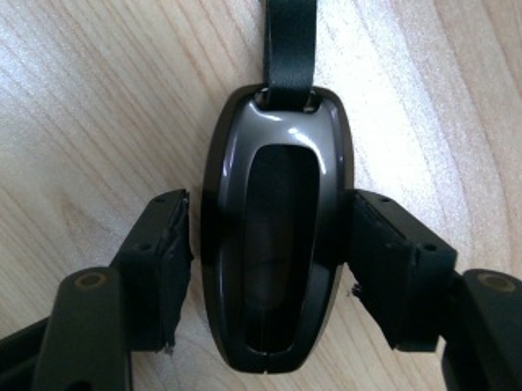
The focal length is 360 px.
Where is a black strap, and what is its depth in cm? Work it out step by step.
Position in the image: (289, 41)
Endpoints: (265, 55), (314, 55)
Apparent span = 314 - 265 = 49 px
Physical span ≈ 1.1 cm
Distance = focal length * physical span / apparent span = 360 * 1.1 / 49 = 8.1 cm
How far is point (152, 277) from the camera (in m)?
0.068
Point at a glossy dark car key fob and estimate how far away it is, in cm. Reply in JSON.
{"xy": [276, 237], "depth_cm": 8.9}
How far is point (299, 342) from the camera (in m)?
0.092
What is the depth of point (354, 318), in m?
0.125
